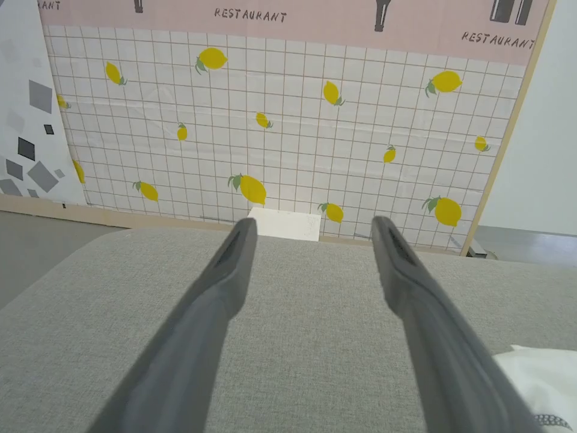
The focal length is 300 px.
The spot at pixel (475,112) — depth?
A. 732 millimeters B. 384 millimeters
A
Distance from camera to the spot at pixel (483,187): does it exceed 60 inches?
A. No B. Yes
A
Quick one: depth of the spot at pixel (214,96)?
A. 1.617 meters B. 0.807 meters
B
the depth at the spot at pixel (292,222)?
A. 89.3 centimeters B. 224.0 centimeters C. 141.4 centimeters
A
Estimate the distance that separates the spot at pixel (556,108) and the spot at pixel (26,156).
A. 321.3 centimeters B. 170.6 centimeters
B
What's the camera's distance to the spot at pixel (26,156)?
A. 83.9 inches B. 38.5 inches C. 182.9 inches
B
